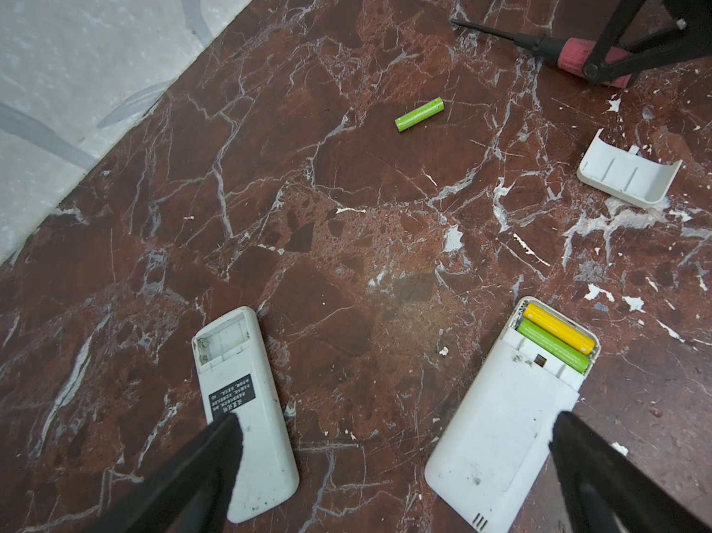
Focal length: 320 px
If the yellow battery at (x=577, y=339) got shoved away from the green battery at (x=424, y=112), would it move to the right from the camera's view?
Answer:
yes
Seen from the wrist camera, should the robot steer its gripper right or left to retreat from the yellow battery at (x=577, y=339)?
Answer:
left
